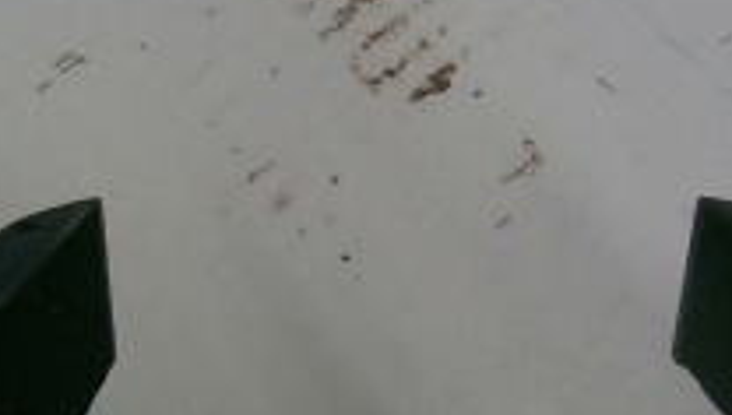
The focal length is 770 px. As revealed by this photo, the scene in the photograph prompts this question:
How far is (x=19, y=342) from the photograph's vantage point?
74mm

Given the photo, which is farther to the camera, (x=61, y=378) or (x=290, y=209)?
(x=290, y=209)

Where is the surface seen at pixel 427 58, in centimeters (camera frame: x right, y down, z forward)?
(1.7, -4.2, 21.6)

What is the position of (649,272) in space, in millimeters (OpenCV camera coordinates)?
(70, 16, 194)

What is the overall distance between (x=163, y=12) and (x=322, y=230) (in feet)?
0.268

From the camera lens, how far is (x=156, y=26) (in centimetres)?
21.7

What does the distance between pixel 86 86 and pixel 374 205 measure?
0.287 ft

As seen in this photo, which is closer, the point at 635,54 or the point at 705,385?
the point at 705,385

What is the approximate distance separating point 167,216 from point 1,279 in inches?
4.78

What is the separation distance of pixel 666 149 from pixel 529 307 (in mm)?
59

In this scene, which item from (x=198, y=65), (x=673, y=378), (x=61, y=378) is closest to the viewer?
(x=61, y=378)

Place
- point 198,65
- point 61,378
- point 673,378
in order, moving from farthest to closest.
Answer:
point 198,65
point 673,378
point 61,378

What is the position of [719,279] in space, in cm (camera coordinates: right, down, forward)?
(4.3, 0.9, 9.6)

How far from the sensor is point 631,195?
0.202 meters

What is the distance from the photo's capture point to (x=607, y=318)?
0.190 meters

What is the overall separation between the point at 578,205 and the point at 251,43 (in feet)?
0.327

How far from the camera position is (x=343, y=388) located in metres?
0.181

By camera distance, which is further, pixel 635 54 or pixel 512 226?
pixel 635 54

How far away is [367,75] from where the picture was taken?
213 mm

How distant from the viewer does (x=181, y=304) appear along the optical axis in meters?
0.187

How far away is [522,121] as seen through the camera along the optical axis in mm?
209

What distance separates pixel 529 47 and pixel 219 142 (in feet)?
0.298

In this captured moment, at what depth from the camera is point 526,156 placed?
20.5 cm
